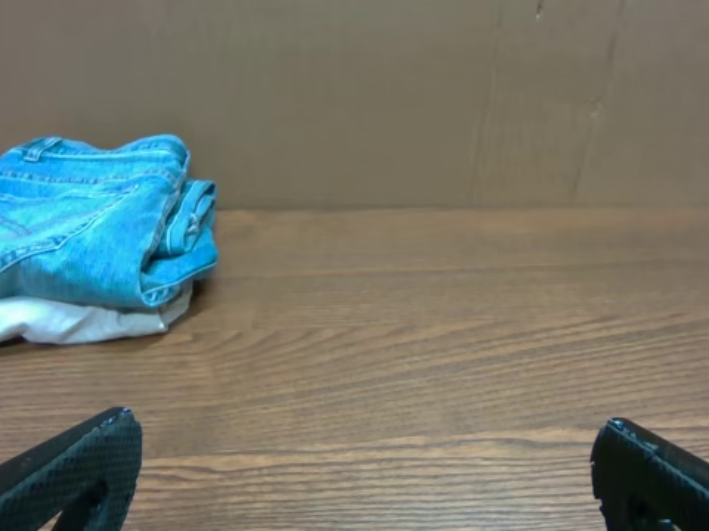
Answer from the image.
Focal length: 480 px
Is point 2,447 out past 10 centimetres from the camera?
yes
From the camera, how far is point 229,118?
about 56.2 centimetres
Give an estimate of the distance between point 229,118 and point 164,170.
about 12.9 centimetres
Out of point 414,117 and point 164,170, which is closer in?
point 164,170
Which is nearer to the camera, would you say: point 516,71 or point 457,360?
point 457,360
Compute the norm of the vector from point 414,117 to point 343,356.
about 32.9 centimetres
